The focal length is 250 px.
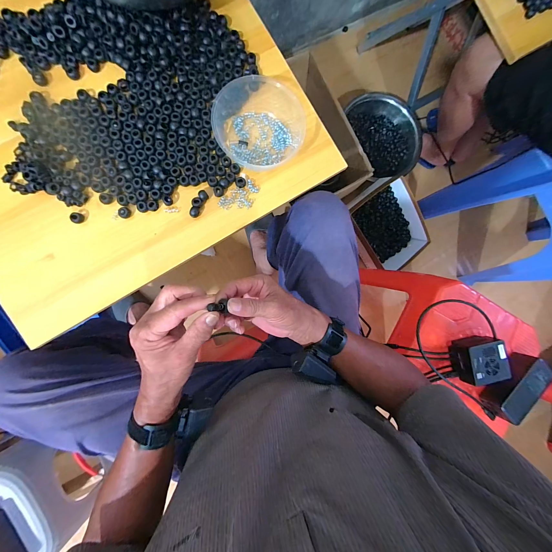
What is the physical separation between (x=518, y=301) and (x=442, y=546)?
114.9 cm

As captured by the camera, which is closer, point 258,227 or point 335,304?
point 335,304

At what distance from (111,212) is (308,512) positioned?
447 mm

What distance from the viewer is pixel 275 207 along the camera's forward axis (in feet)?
1.399

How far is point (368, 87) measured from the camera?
947mm

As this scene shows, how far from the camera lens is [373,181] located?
0.836m

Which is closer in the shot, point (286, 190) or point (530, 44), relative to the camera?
point (286, 190)

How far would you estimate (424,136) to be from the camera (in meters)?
0.896

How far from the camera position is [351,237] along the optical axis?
42.8 centimetres

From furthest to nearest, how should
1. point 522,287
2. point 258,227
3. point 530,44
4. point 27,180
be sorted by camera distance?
point 522,287 → point 258,227 → point 530,44 → point 27,180

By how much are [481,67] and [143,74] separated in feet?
2.346

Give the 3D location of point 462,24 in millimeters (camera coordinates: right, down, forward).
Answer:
(633, -855, 841)

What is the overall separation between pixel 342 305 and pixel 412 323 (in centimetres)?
18.6

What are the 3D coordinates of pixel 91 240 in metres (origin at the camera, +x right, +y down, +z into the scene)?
(-0.288, -0.055, 0.387)

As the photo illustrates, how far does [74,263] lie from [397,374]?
1.683ft

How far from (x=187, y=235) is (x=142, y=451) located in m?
0.293

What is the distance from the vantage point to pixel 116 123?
384mm

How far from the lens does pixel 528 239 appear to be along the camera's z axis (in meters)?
0.981

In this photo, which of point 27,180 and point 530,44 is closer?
point 27,180

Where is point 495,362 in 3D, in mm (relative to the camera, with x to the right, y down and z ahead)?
(397, 157, 447)

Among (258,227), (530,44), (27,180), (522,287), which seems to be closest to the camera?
(27,180)

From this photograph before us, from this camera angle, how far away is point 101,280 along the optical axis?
38.8 cm

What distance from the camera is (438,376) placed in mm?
462
